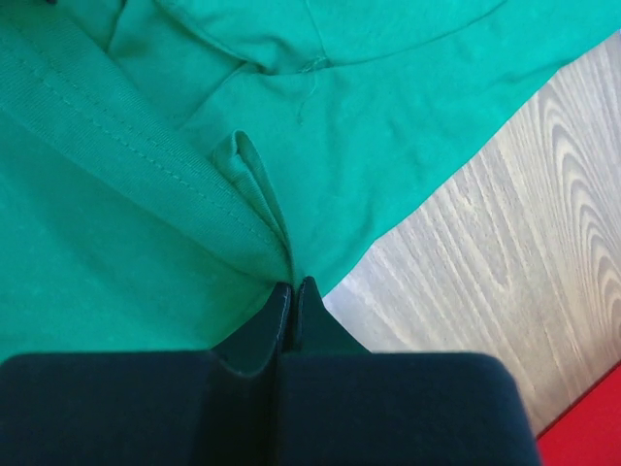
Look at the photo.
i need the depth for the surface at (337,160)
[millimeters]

187 mm

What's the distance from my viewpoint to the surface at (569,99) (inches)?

9.1 in

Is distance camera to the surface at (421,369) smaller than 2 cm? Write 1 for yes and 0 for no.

0

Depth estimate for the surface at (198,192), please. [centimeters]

14.6 cm

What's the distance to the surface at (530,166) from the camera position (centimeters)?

23.4 cm

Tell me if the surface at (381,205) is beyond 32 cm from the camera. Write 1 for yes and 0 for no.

0

